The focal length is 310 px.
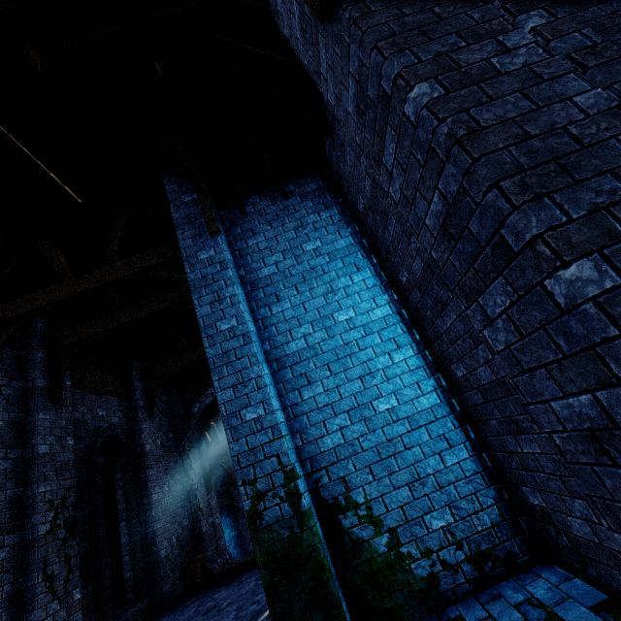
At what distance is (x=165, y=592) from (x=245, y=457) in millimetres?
7665

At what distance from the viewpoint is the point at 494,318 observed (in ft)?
7.08

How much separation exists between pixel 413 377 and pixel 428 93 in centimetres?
373

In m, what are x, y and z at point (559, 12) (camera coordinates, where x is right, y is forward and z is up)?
(2.40, 2.99, 2.88)

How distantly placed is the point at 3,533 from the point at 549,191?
9079mm

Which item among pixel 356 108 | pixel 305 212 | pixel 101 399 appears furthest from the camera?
pixel 101 399

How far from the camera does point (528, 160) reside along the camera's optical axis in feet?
5.80

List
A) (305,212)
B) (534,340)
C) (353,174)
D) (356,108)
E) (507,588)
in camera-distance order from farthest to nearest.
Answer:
1. (305,212)
2. (353,174)
3. (507,588)
4. (356,108)
5. (534,340)

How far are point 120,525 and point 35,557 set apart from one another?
115 inches

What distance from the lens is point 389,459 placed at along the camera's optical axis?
434cm

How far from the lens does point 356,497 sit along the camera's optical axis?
4203 millimetres

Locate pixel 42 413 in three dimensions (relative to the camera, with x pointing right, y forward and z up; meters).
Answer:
(-5.93, 6.86, -2.28)

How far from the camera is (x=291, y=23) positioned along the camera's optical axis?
384cm

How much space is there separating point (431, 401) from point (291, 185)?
4.92 meters

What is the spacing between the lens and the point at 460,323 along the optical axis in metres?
3.64

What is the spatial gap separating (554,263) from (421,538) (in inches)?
156

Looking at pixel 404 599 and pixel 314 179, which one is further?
pixel 314 179

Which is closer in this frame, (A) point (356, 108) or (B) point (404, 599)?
(A) point (356, 108)

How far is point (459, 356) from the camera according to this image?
3.97m

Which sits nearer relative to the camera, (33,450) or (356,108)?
(356,108)

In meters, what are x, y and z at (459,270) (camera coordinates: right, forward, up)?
(1.13, 2.35, 0.30)

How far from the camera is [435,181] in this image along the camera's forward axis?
2225 mm

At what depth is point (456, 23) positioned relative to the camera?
2.35 m
